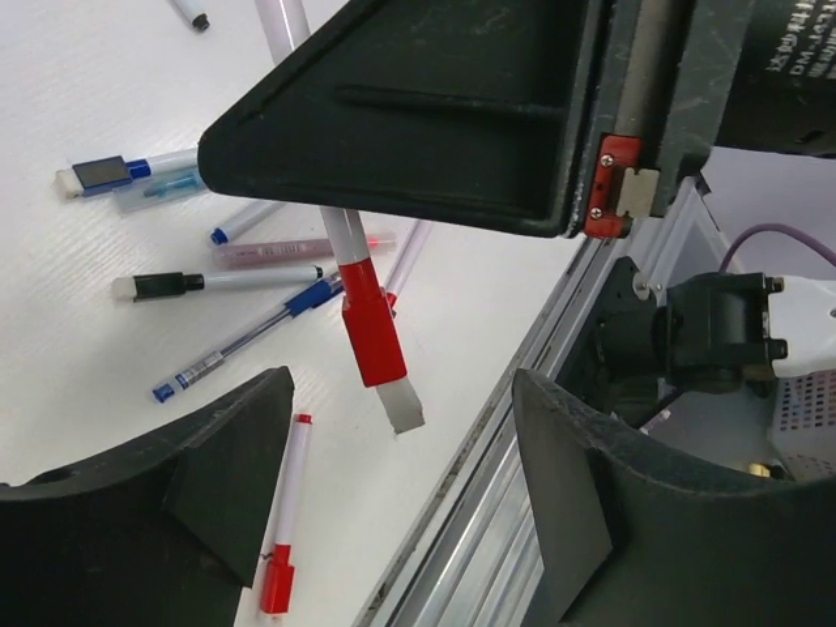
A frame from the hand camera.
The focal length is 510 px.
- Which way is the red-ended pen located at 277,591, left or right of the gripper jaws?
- Left
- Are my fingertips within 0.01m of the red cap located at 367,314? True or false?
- False
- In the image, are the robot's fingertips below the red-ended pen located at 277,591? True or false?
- False
